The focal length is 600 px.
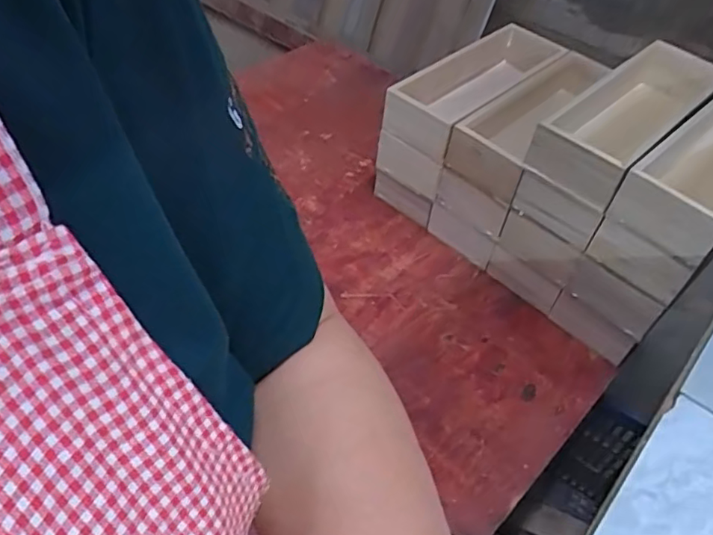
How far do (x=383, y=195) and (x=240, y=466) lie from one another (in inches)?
28.82

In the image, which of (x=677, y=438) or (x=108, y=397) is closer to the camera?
(x=108, y=397)

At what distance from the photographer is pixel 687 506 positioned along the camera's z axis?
0.377m

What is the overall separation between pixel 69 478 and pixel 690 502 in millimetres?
381

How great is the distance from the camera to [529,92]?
32.15 inches

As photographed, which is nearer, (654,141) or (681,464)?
(681,464)

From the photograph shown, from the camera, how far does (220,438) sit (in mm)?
174

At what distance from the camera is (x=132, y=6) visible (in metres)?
0.155

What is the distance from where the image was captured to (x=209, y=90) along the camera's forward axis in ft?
0.639

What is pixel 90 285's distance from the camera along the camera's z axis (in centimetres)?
13.8

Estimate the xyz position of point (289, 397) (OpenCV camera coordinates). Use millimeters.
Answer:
(-27, 53, 246)

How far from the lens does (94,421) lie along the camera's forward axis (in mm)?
140

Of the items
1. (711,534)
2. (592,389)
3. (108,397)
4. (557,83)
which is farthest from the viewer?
(557,83)

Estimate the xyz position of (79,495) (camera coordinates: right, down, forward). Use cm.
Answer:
(-6.2, 5.1, 13.4)

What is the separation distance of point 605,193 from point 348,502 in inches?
19.51

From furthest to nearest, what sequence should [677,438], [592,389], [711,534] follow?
1. [592,389]
2. [677,438]
3. [711,534]

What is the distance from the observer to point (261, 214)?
231 mm

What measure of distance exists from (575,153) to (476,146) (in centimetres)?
13.1

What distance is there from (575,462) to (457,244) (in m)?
0.497

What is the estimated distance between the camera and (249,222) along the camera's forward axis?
22.5 centimetres

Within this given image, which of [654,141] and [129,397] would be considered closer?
[129,397]

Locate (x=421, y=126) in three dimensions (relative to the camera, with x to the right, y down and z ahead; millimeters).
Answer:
(82, -176, 750)

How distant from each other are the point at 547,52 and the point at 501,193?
28.0cm
